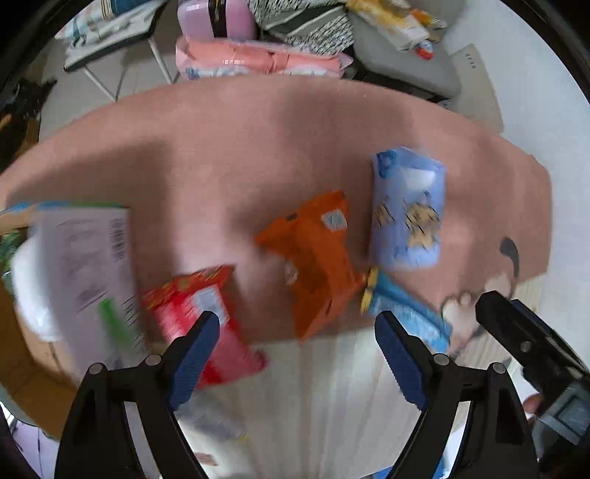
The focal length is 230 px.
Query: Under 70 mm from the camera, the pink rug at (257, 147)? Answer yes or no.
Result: No
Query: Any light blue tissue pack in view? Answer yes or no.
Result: Yes
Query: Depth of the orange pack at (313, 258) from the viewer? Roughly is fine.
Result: 146 mm
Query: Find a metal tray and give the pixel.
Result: Not in view
